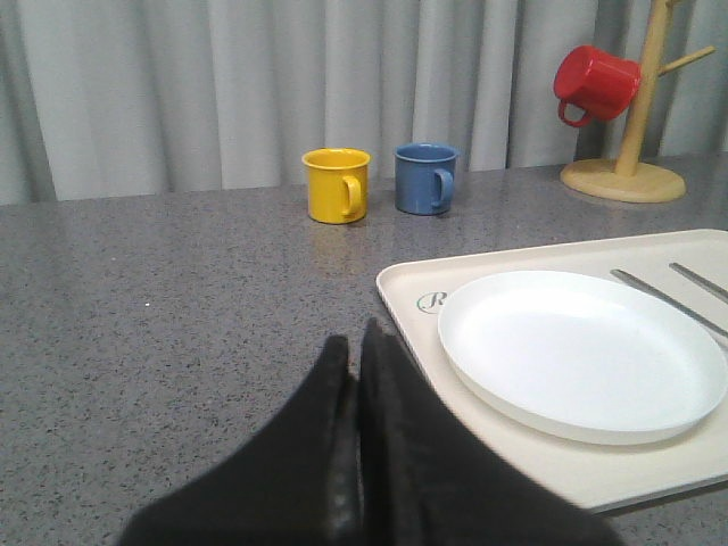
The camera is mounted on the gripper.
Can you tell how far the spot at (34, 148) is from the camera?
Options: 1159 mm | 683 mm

683 mm

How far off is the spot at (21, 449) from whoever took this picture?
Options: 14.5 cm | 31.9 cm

31.9 cm

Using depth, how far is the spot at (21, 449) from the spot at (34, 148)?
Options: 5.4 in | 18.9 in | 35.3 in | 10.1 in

18.9 in

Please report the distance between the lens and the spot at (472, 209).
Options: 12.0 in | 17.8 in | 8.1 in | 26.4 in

26.4 in

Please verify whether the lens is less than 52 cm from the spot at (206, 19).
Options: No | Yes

No

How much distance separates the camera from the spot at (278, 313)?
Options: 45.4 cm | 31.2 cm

45.4 cm

